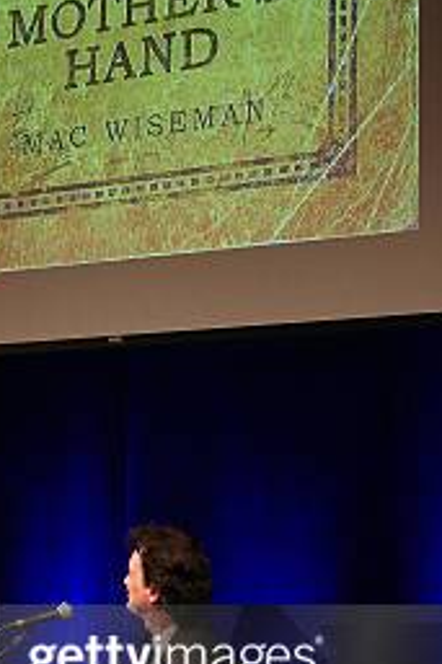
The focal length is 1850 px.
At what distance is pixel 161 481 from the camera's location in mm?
7229

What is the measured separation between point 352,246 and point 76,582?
2701mm

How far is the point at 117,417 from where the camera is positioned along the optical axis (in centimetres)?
738

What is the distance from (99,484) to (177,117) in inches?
91.5

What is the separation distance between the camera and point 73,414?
24.5ft

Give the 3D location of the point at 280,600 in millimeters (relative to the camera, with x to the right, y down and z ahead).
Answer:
(223, 1006, 6913)

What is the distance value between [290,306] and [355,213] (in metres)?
0.31

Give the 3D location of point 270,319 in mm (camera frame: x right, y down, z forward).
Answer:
(137, -36, 5214)

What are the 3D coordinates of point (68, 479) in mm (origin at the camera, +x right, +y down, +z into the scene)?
(-615, 594, 7434)

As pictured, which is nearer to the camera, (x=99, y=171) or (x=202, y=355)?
(x=99, y=171)

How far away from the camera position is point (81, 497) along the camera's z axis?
7.39 m

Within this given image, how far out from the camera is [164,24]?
5.50 m

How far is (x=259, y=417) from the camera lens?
23.2ft

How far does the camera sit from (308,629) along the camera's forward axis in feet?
22.3

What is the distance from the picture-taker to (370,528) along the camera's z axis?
22.3ft

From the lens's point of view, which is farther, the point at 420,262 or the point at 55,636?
the point at 55,636

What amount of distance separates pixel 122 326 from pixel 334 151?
0.82 metres

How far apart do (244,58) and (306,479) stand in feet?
6.88

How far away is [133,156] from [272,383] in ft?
5.89

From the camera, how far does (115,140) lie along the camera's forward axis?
5539mm

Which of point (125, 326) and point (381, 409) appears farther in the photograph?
point (381, 409)
